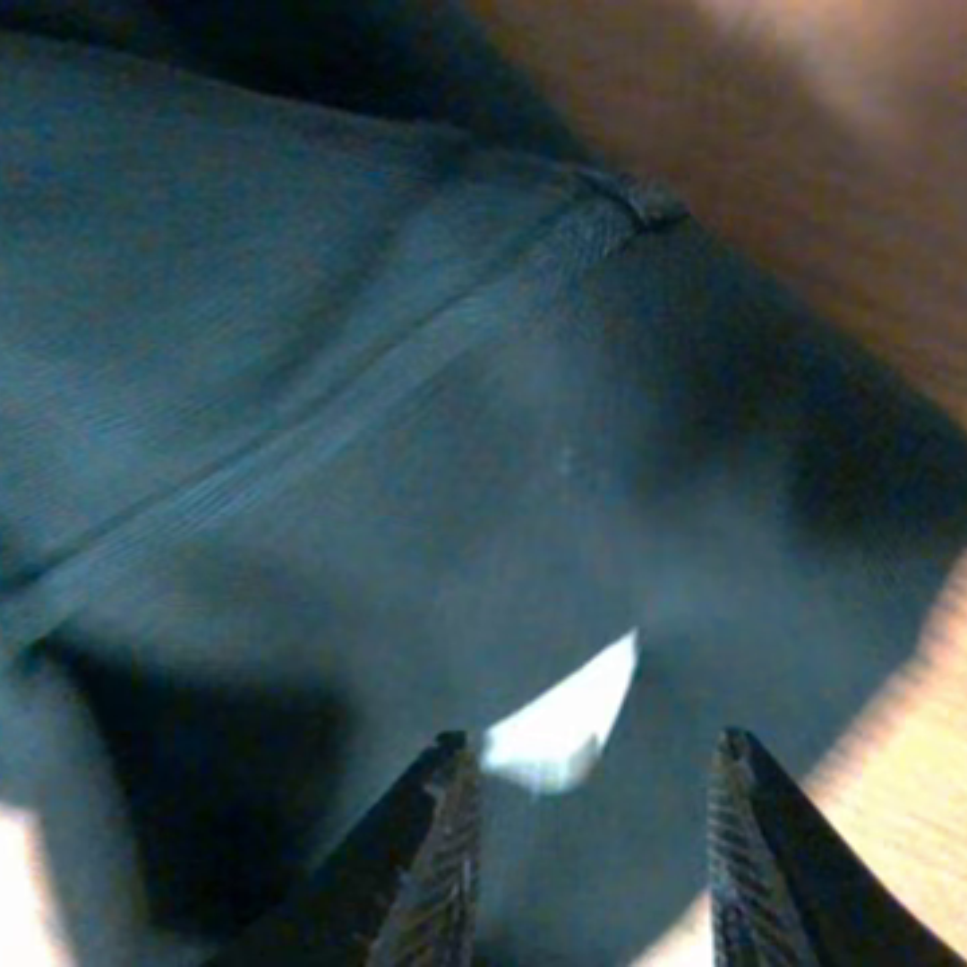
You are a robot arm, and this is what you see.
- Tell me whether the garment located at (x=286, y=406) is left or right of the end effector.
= left
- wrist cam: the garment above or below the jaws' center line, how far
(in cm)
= 1.9 up
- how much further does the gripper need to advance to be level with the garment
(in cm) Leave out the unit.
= 7.4
